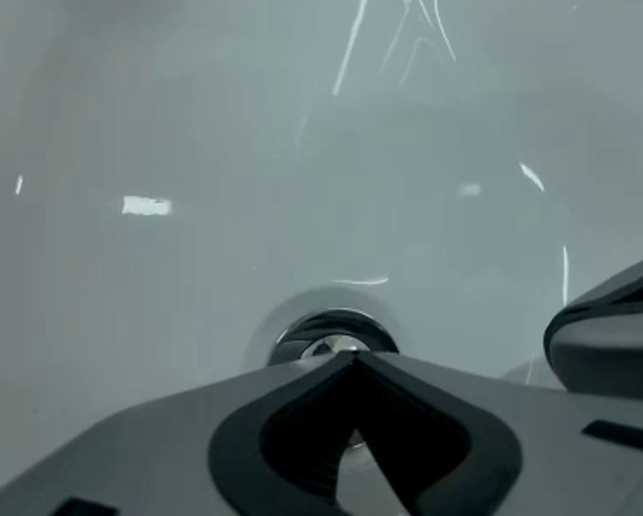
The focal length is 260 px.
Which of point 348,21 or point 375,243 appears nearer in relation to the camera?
point 375,243

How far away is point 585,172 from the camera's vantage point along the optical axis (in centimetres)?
14.8

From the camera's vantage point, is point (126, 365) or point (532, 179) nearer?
point (126, 365)

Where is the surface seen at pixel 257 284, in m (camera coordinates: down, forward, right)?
(0.014, 0.138, -0.034)

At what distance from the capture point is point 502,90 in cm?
17.9

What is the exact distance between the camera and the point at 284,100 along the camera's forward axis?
0.498 feet

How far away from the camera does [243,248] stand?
13.8cm

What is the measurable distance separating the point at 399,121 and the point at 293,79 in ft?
0.277

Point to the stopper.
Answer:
[329,341]

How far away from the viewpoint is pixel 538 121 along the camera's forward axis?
164 mm

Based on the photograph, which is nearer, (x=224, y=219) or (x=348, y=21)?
(x=224, y=219)

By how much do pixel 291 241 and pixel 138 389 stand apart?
0.387ft

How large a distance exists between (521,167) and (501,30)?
0.573 feet

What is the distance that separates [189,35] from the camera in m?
0.146

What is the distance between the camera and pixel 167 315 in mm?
131

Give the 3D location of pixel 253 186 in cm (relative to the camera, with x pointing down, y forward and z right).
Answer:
(-3.9, 13.9, -3.8)

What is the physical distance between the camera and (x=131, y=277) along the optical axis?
0.129 meters

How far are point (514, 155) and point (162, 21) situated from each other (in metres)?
0.314
